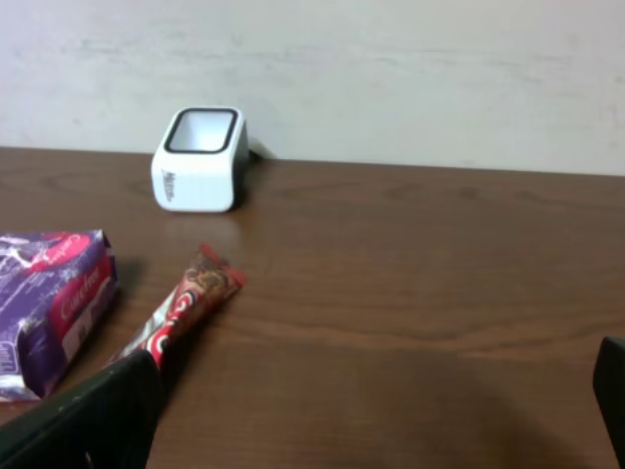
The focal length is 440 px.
**Question:** you're the gripper. is the purple foil packet at [28, 281] less than 5 inches from your fingertips? Yes or no?
**Answer:** No

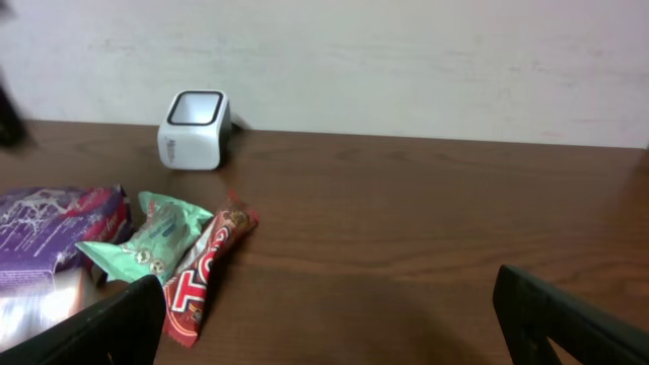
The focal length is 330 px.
**Question:** you're the gripper. is the purple foil packet at [53, 218] less than 20 inches from your fingertips? Yes or no?
**Answer:** Yes

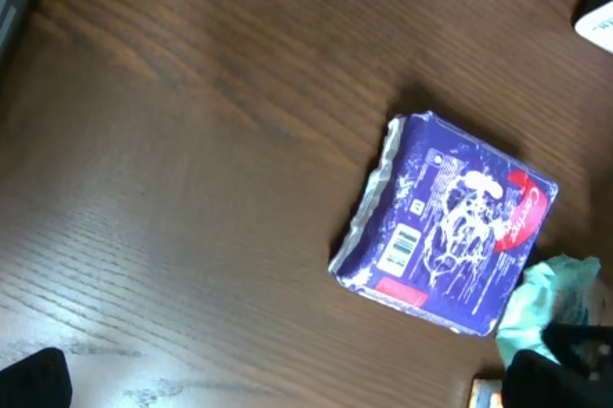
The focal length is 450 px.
**Question:** you're the gripper. is the purple foil packet at [454, 206] less than 21 inches from your fingertips? Yes or no?
**Answer:** Yes

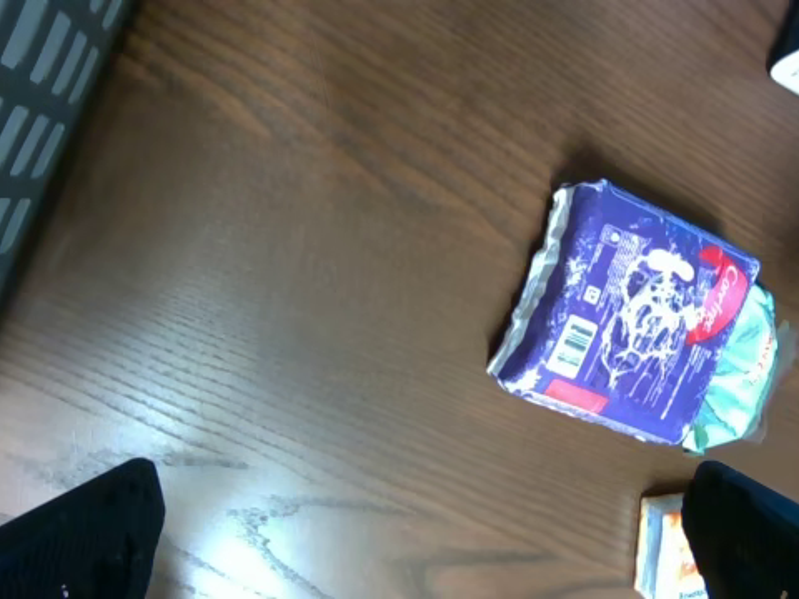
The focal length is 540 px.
**Question:** you're the gripper. is the pale green packet at [758, 350] less than 30 inches from your fingertips? Yes or no?
**Answer:** Yes

